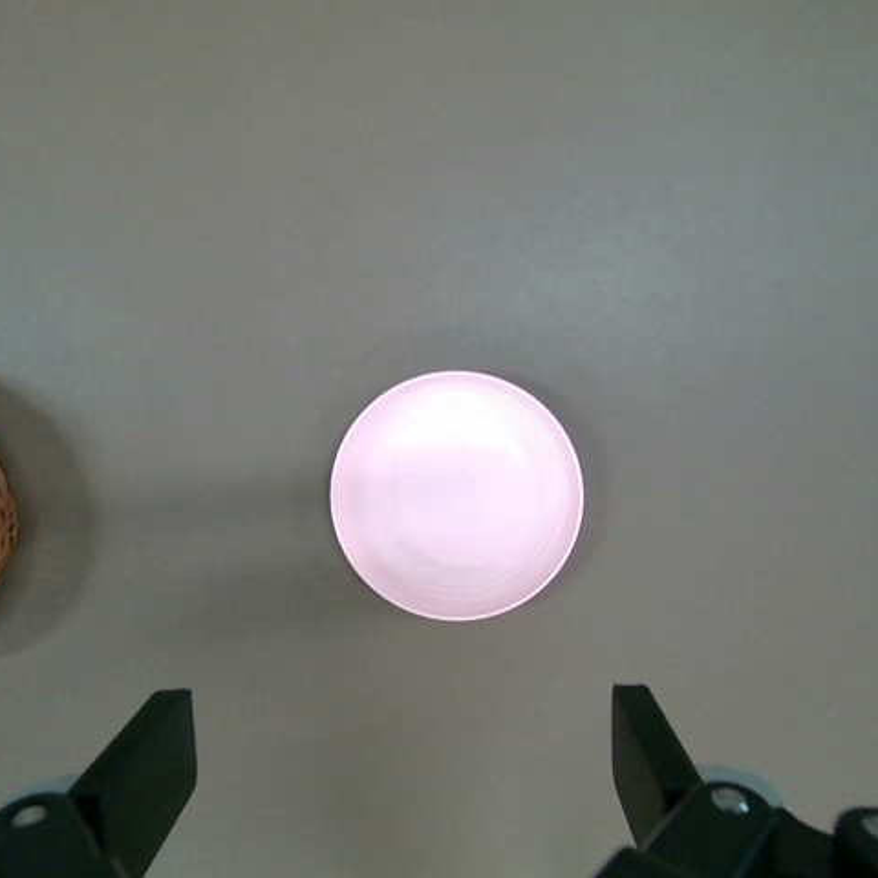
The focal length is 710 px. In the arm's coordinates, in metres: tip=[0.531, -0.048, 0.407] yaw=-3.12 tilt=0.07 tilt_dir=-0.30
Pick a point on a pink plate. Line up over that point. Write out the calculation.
Pink plate: pixel (456, 496)
Going straight down, the gripper lands at: (464, 468)
Error right in the picture ≈ -0.006 m
Error up in the picture ≈ -0.023 m
Picture right, in the arm's axes = (cos(yaw), sin(yaw)) = (cos(-3.12), sin(-3.12)) = (-1.000, -0.022)
Picture up, in the arm's axes = (-sin(yaw), cos(yaw)) = (0.022, -1.000)
Move = error right × picture right + error up × picture up = -0.006 × (-1.000, -0.022) + (-0.023) × (0.022, -1.000) = (0.005, 0.023) m
New position = tip + move = (0.531, -0.048) + (0.005, 0.023) = (0.536, -0.025) m
Distance to move = √(0.005² + 0.023²) = 0.024 m
Lined up before the move (within 0.02 m)? 0.024 ≥ 0.02, so no
